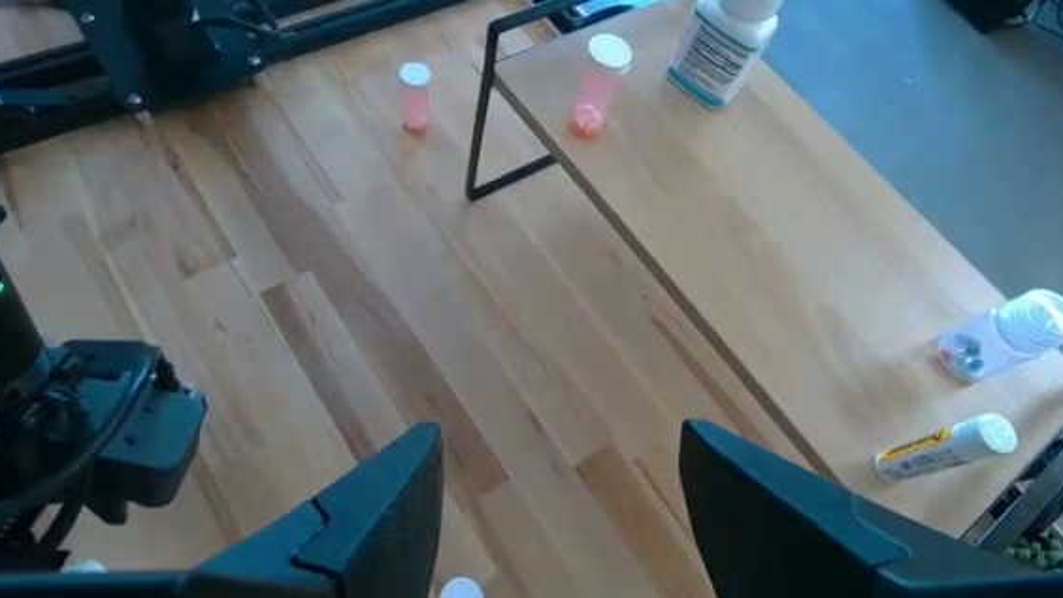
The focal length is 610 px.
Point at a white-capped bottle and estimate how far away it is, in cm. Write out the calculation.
Location: (1022, 329)
Endpoints: (995, 308), (1020, 363)
Size in the image = sqrt((1020 - 995)**2 + (363 - 308)**2) = 60 px
Real size ~ 3.4 cm
Distance = focal length * real size / size in the image = 610 * 3.4 / 60 = 34.6 cm
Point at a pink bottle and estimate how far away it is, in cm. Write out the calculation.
Location: (415, 72)
Endpoints: (414, 63), (414, 134)
Size in the image = 134 - 63 = 71 px
Real size ~ 6.5 cm
Distance = focal length * real size / size in the image = 610 * 6.5 / 71 = 55.8 cm
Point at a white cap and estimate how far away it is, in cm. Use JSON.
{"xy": [607, 46], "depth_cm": 38.5}
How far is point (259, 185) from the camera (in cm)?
52.5
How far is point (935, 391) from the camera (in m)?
0.363
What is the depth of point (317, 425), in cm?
44.7
